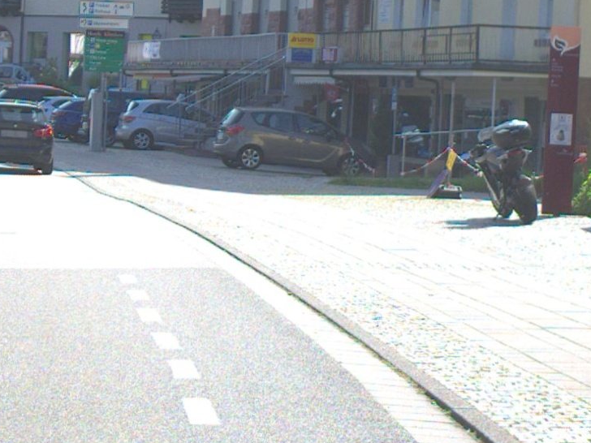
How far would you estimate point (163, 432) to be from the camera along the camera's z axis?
12.6 meters

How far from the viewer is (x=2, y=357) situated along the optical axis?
16228 mm

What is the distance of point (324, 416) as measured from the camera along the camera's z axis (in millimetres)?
13402

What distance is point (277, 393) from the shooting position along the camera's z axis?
47.5 feet

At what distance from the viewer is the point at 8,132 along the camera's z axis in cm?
5837

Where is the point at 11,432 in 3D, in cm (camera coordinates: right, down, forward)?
(-129, 95, 1262)

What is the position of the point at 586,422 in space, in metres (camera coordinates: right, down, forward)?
(1.38, 0.95, 13.36)

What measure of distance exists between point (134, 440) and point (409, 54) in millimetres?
59423

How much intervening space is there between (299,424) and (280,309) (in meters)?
7.04

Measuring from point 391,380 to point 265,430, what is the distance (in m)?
2.36

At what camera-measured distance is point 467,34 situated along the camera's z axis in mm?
66691

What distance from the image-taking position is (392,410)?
13728 millimetres

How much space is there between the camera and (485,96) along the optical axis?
242ft

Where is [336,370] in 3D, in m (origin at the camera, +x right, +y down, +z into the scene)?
(0.23, 0.83, 15.60)

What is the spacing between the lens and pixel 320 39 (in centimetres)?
7762

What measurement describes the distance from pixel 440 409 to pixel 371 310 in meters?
6.37
